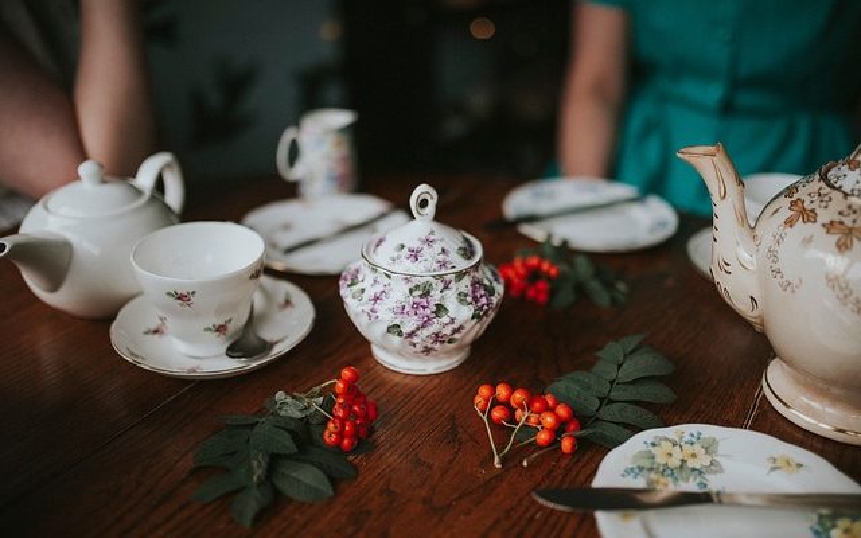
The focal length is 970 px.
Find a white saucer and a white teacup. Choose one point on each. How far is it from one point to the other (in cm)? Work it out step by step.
White saucer: at (164, 357), depth ≈ 67.8 cm
White teacup: at (201, 281), depth ≈ 63.8 cm
Offset across the image ≈ 6.4 cm
Depth offset = 67.8 − 63.8 = 4.0 cm
Distance = √(offset across the image² + depth offset²) = √(6.4² + 4.0²) = 7.5 cm
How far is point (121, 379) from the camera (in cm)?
66.6
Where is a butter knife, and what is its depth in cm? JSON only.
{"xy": [558, 213], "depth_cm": 92.3}
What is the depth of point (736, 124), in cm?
114.9
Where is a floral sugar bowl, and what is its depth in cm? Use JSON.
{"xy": [421, 292], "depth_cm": 63.9}
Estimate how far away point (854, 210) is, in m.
0.553
